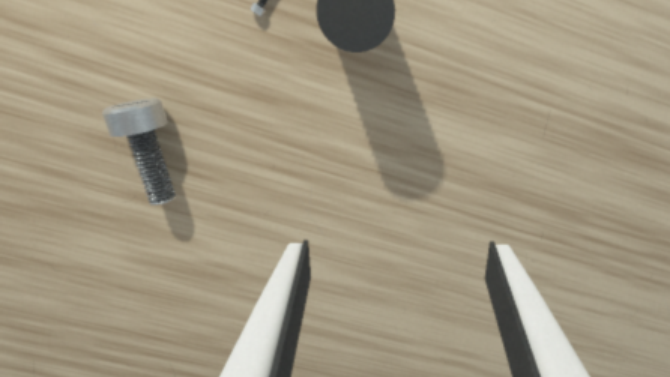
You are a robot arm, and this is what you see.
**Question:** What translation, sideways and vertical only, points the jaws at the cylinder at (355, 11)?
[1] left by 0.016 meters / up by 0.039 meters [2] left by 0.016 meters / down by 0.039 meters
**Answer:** [1]

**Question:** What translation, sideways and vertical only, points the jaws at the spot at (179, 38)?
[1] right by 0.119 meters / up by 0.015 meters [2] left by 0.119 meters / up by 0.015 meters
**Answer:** [2]

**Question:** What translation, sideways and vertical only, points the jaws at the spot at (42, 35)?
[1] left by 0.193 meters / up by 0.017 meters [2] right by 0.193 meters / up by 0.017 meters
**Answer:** [1]

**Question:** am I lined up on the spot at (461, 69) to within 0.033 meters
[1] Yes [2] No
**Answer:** [2]

